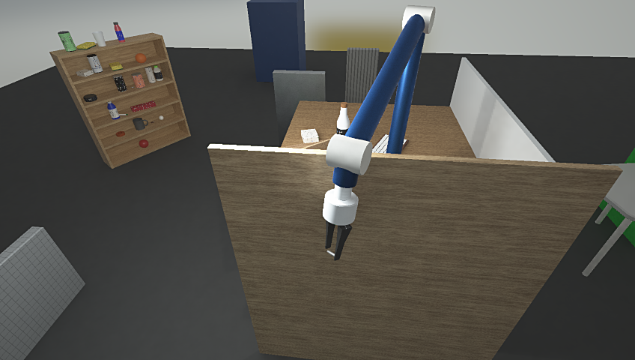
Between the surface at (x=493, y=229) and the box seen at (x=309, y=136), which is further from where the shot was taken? box seen at (x=309, y=136)
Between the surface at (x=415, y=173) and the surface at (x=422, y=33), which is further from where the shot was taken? surface at (x=422, y=33)
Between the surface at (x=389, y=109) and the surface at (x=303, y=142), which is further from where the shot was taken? surface at (x=389, y=109)
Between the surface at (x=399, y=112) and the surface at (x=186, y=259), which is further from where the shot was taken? surface at (x=186, y=259)
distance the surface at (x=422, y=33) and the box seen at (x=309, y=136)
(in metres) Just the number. 0.76
